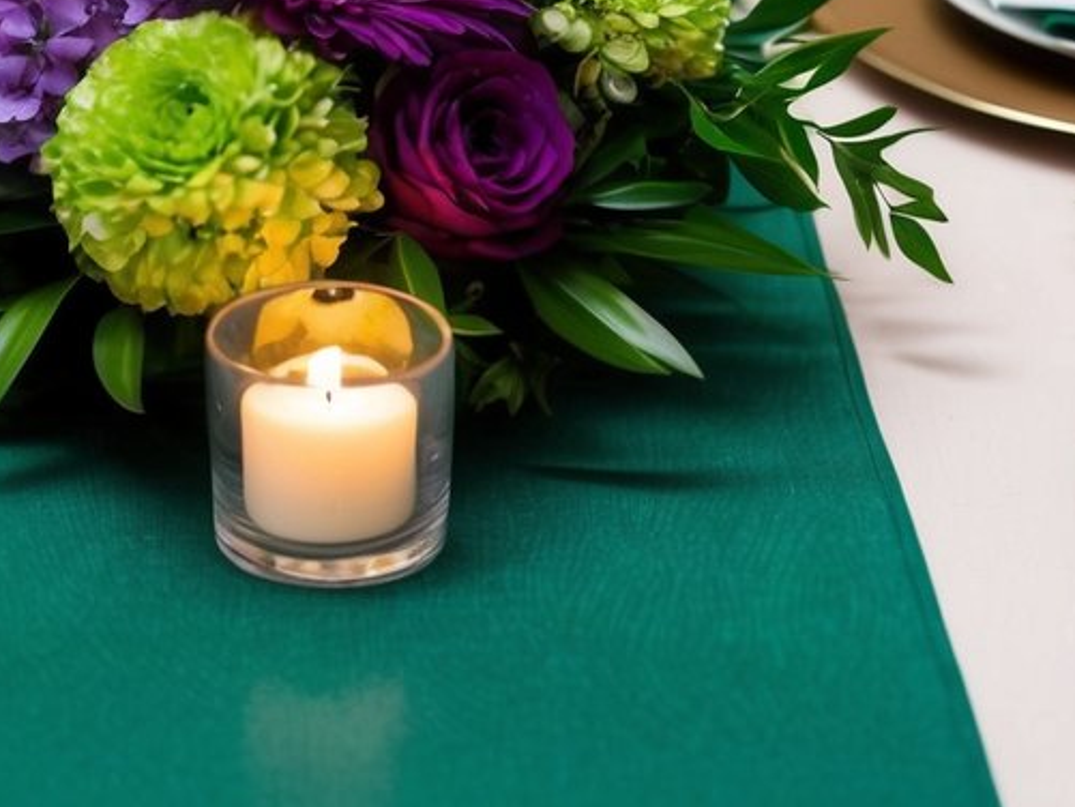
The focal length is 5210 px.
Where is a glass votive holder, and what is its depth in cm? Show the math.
Pixel: (329, 434)
Opposite edges: (325, 284), (335, 584)
Size in the image = √((335 - 325)² + (584 - 284)²) = 300 px
True size ≈ 11.4 cm
Distance from the camera = focal length × true size / size in the image = 5210 × 11.4 / 300 = 198.0 cm
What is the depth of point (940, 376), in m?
2.14
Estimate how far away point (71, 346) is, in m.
2.10
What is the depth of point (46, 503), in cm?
203.7
